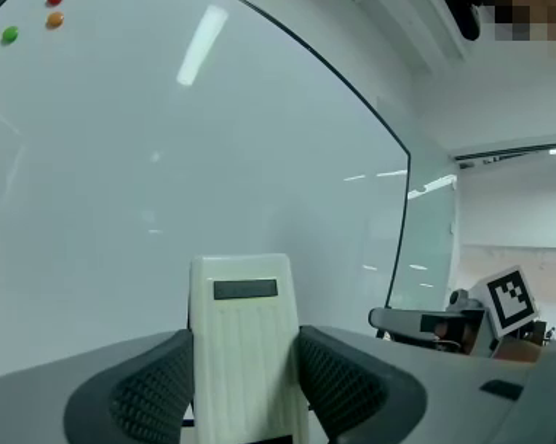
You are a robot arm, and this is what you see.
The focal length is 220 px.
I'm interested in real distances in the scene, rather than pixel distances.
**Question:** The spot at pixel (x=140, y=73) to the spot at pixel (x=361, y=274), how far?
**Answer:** 67.0 cm.

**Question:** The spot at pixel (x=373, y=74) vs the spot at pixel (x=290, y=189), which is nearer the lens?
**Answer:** The spot at pixel (x=290, y=189).

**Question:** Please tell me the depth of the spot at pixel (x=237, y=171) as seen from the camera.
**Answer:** 37.2 cm.

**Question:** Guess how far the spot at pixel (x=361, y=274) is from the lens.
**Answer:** 59.2 cm.

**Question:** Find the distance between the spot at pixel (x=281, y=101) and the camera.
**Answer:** 43.1 cm.

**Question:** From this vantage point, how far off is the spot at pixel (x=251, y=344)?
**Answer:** 9.3 cm.

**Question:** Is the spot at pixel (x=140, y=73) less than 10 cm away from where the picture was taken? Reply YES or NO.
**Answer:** NO.

